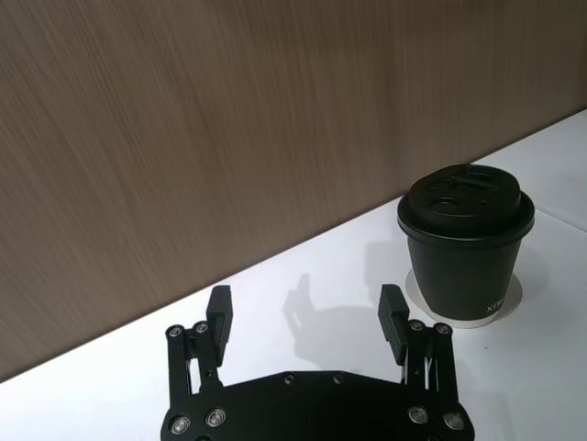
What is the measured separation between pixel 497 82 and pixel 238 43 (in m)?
0.376

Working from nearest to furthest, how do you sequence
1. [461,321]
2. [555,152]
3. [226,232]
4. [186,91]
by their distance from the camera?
[461,321], [186,91], [226,232], [555,152]

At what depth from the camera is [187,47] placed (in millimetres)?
306

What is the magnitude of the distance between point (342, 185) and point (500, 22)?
293 mm

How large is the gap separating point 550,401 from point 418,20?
381 millimetres

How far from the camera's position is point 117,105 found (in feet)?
0.977

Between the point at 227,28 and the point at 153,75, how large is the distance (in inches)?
3.00

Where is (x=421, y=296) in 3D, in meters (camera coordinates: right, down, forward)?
(0.115, 0.066, 0.321)

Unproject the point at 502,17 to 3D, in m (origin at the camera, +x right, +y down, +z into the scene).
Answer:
(0.266, -0.260, 0.454)

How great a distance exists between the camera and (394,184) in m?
0.479

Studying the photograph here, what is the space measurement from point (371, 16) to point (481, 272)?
11.13 inches

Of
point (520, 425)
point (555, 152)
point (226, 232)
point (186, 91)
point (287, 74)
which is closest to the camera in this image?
point (520, 425)

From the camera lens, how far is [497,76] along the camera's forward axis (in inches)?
19.33

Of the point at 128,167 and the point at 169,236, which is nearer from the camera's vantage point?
the point at 128,167

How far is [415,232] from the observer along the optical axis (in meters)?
0.247

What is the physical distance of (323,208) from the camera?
438mm

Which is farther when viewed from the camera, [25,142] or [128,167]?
[128,167]

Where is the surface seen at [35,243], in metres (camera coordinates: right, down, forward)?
(-0.222, 0.018, 0.308)

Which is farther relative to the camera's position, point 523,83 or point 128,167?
point 523,83

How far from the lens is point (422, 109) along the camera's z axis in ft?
1.479

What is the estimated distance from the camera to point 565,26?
0.516 metres

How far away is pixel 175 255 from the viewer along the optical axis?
37.3cm

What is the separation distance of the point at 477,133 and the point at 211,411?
53.4 centimetres
